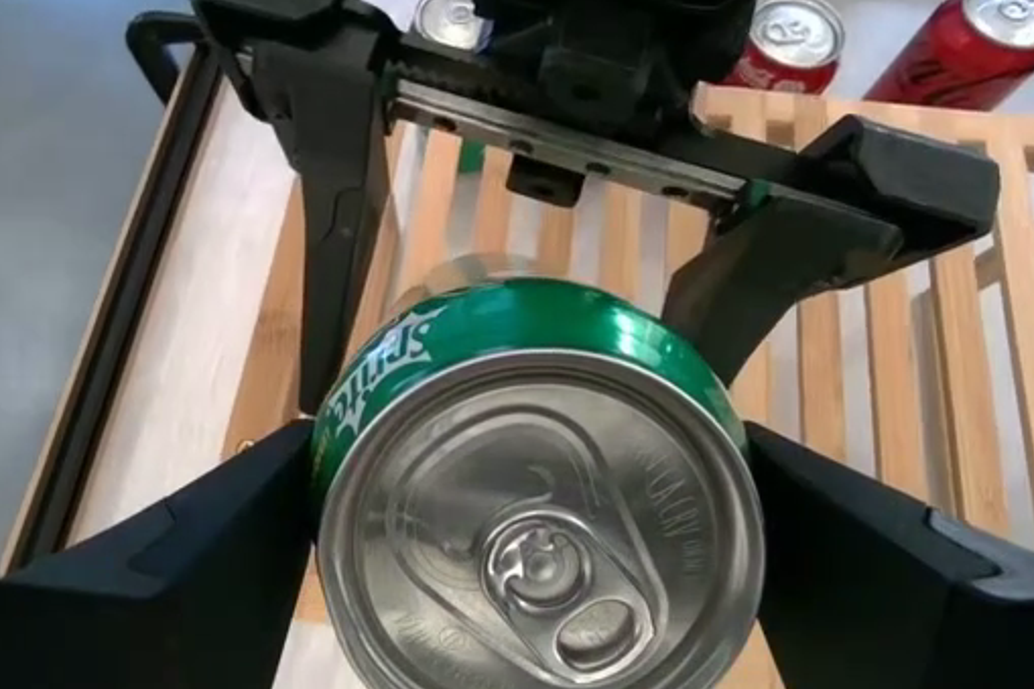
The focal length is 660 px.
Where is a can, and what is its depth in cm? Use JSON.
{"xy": [984, 41], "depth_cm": 36.3}
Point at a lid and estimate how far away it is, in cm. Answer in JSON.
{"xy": [1016, 9], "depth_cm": 36.6}
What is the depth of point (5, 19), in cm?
172.7
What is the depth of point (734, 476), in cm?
7.8
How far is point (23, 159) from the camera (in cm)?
155.6
